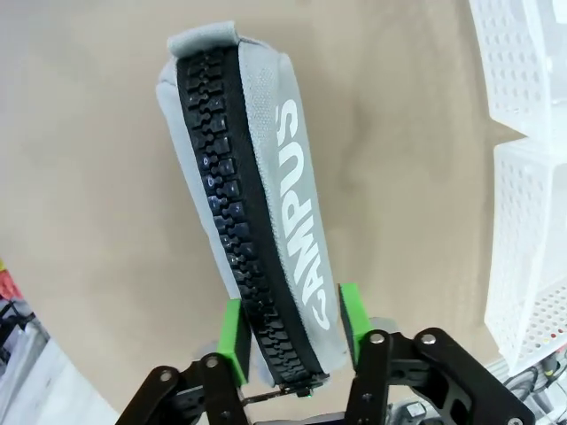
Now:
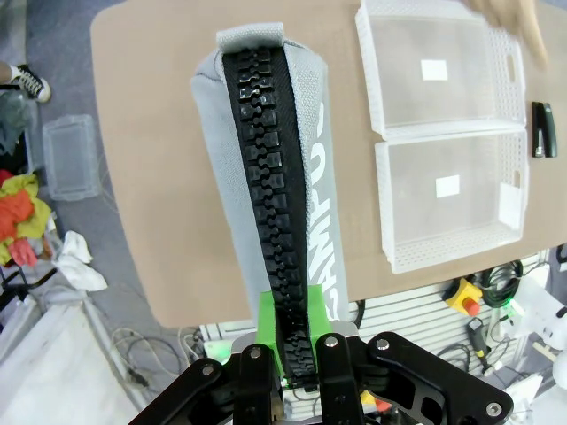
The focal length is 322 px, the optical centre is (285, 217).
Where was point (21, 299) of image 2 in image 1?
[22, 328]
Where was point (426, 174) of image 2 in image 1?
[559, 192]
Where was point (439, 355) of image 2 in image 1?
[507, 381]
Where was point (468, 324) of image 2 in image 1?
hidden
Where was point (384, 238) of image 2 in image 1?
[494, 311]
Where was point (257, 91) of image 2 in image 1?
moved
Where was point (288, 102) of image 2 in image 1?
moved
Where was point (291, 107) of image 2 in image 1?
moved
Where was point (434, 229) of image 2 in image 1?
[554, 273]
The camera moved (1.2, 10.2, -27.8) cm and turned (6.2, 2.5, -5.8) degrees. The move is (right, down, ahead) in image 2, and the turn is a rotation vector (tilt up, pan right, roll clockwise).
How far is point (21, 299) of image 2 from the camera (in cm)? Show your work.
In image 1: (22, 328)
Lens distortion: too large to triangulate
Depth by eye: about 142.7 cm
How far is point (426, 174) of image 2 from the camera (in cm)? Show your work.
In image 1: (559, 192)
Lens distortion: too large to triangulate
Depth by eye: about 52.1 cm
